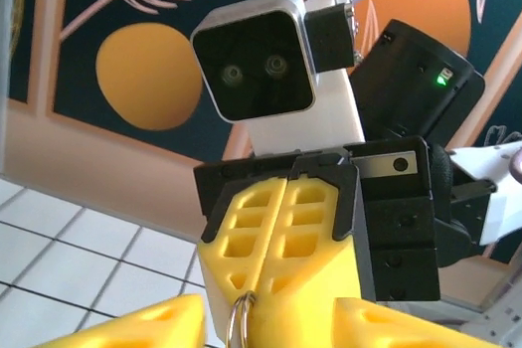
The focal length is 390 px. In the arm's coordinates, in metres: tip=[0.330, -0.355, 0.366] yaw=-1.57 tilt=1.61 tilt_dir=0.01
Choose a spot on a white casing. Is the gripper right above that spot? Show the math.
White casing: pixel (329, 124)
Spot straight below the gripper: (258, 338)
Offset right in the picture ~ 0.019 m
Offset up in the picture ~ 0.090 m
Picture right, in the arm's axes = (cos(yaw), sin(yaw)) = (cos(-1.57), sin(-1.57)) = (0.001, -1.000)
Picture up, in the arm's axes = (-sin(yaw), cos(yaw)) = (1.000, 0.001)
Move = offset right * picture right + offset up * picture up = 0.019 * (0.001, -1.000) + 0.090 * (1.000, 0.001) = (0.090, -0.019) m
Goal = tip + move = (0.330, -0.355) + (0.090, -0.019) = (0.420, -0.374) m
Distance to move = sqrt(0.090**2 + (-0.019)**2) = 0.092 m
Lined up (within 0.02 m)? 0.092 >= 0.02, so no
